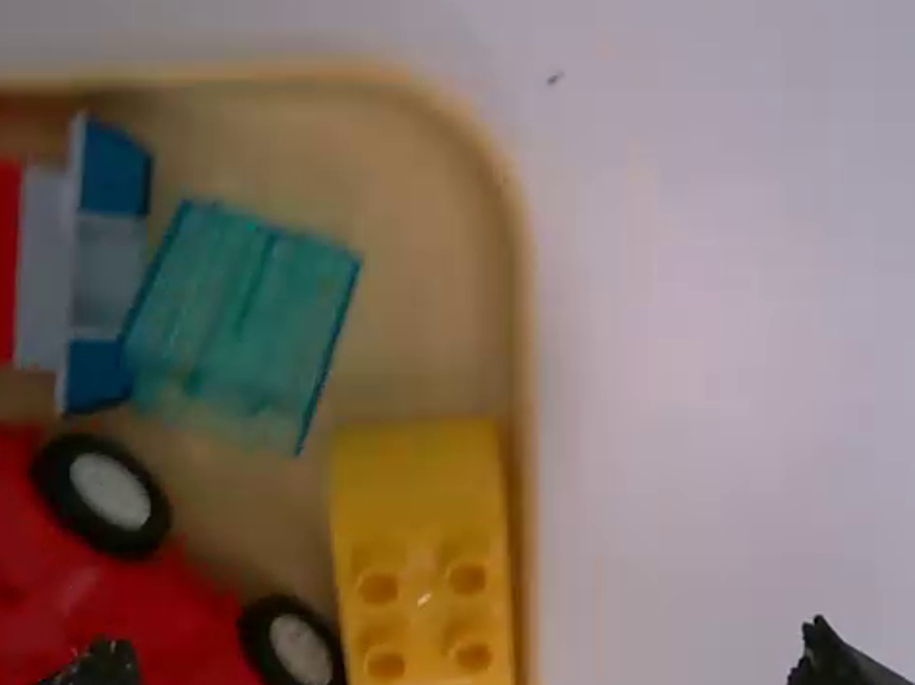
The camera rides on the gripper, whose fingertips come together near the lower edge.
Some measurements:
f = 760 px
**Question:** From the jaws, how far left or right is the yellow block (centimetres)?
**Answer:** left 0.7 cm

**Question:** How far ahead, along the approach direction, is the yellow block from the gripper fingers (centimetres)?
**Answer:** 4.4 cm

